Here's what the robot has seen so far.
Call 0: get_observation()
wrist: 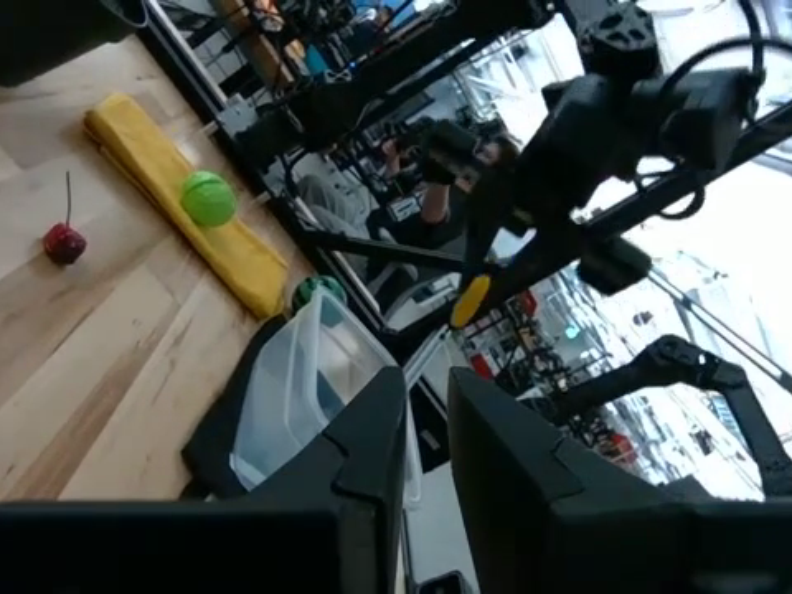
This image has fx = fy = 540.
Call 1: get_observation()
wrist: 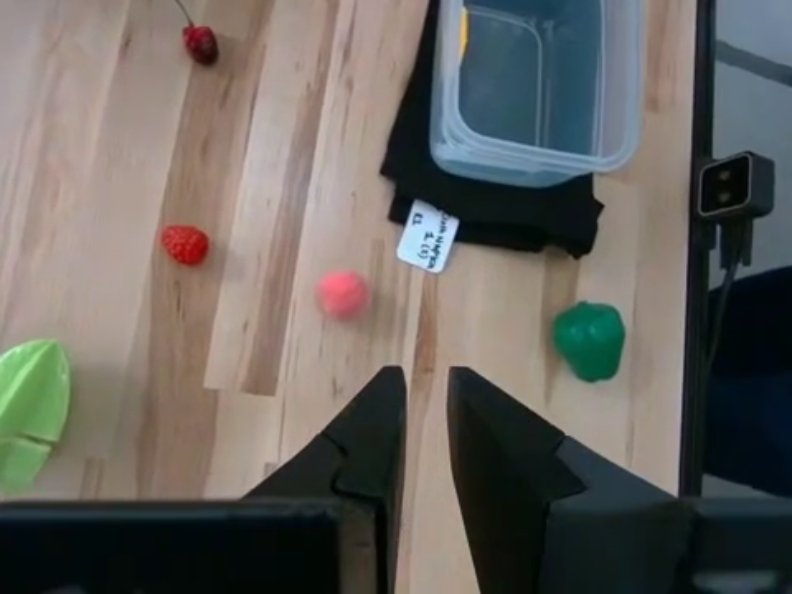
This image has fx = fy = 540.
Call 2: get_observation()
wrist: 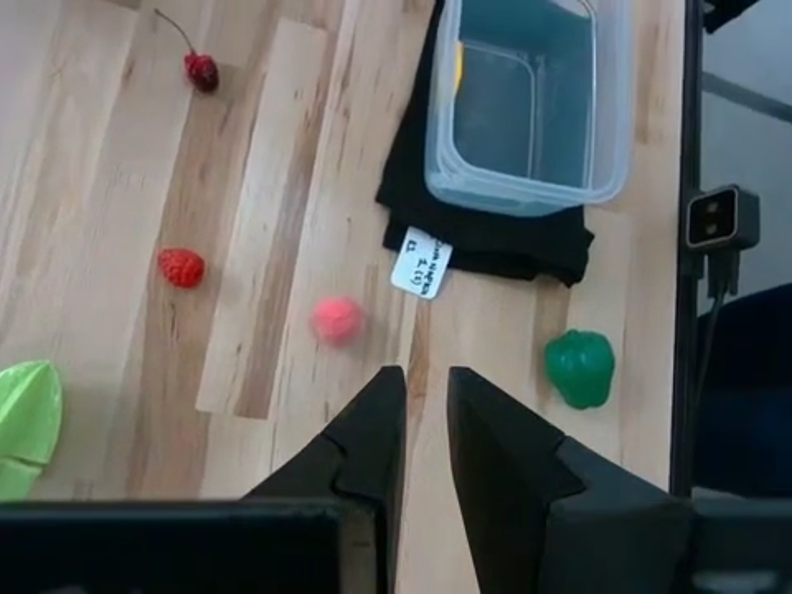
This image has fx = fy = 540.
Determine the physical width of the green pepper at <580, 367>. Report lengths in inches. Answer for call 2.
1.9in or so.
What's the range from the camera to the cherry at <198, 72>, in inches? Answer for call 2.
Maybe 13.6in.
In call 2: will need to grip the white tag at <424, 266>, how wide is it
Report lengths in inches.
Looks like 1.4in.
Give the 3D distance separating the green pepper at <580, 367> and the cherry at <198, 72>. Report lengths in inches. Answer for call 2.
12.6in
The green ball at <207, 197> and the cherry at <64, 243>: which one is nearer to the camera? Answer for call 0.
Going with the cherry.
